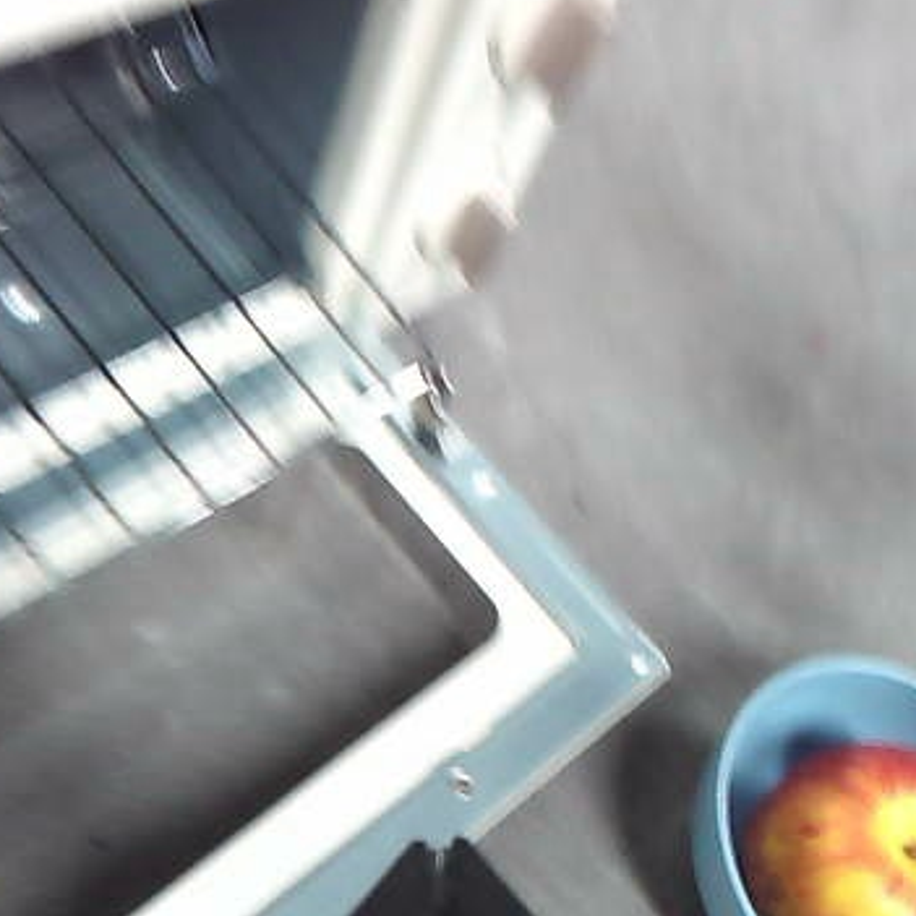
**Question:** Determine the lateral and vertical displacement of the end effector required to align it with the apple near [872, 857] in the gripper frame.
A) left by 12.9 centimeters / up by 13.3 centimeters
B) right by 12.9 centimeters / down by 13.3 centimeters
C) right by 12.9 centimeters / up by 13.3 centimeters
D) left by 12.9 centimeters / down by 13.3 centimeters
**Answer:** B

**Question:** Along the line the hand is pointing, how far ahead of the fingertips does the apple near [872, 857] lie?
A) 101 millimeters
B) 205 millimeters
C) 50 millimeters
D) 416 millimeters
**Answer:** B

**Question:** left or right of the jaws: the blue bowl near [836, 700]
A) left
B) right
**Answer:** B

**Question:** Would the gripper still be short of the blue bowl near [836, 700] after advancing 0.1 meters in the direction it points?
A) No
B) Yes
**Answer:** B

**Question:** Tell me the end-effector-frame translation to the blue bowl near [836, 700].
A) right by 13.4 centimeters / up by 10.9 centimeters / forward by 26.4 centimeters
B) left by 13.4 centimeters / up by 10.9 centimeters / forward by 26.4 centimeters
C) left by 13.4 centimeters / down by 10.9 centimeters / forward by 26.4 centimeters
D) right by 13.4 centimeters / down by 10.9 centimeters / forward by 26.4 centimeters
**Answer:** D

